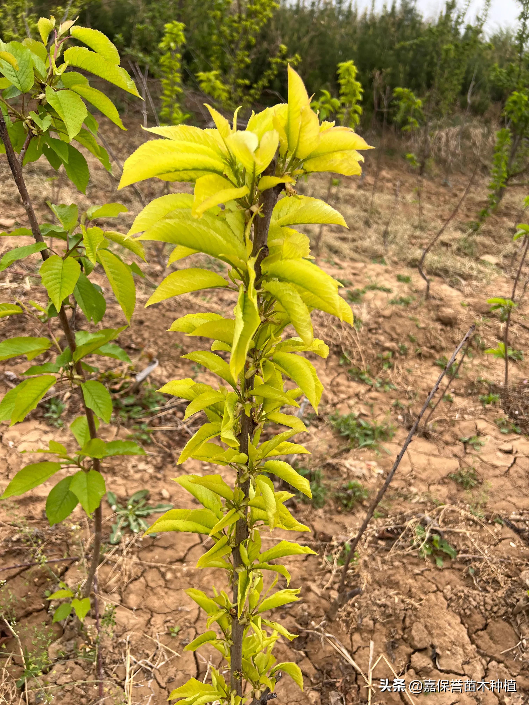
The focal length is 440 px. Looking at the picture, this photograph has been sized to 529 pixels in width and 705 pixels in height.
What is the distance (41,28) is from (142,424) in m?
2.07

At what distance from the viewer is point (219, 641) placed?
3.77 ft

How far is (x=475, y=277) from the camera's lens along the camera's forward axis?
569 cm

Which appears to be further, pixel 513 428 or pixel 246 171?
pixel 513 428

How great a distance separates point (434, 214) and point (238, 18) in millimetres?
4513

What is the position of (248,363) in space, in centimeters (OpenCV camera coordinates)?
(-3, 2, 88)

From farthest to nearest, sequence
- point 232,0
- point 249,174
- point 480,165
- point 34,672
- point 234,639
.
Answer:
point 480,165 > point 232,0 > point 34,672 > point 234,639 > point 249,174

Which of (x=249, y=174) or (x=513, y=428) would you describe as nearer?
(x=249, y=174)

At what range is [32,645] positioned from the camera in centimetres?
166

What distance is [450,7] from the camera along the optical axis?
36.3 ft

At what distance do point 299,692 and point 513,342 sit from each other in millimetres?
3924

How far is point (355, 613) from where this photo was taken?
1989 mm

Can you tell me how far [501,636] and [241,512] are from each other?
69.6 inches

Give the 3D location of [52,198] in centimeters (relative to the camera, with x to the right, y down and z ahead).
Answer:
(-219, -159, 456)

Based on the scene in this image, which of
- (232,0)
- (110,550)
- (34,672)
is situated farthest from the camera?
(232,0)

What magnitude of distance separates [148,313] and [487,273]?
4518 mm

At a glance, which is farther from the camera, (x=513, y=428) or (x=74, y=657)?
(x=513, y=428)

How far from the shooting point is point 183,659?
5.78 feet

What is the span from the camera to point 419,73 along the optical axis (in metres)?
10.8

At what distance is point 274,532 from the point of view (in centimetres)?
230

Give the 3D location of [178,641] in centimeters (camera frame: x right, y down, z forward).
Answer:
(-35, 119, 182)

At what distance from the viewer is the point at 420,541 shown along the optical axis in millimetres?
2332

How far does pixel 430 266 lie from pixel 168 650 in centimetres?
533
